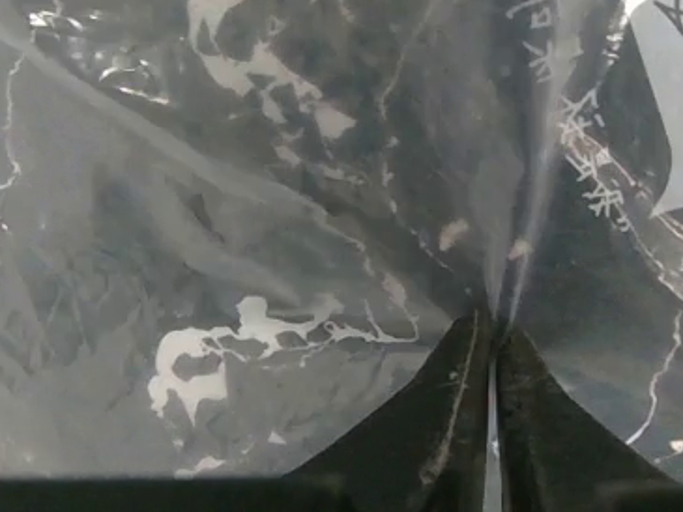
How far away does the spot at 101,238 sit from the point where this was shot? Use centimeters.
16.1
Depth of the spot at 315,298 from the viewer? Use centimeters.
15.4
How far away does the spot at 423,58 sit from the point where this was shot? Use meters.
0.124
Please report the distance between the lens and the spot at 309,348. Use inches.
6.3
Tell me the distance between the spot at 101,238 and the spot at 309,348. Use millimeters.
43
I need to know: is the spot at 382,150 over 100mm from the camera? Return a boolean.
true
